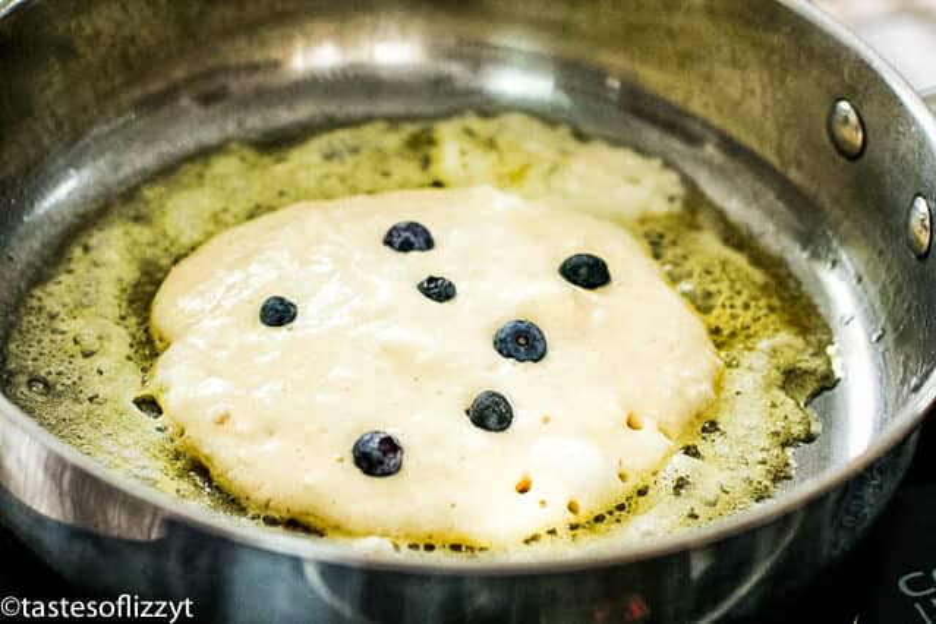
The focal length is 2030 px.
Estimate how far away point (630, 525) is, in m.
0.425
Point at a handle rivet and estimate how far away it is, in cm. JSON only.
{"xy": [845, 129], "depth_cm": 49.5}
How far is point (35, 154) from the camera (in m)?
0.497
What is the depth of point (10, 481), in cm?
38.7
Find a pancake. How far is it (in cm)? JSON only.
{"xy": [428, 366], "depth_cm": 44.5}
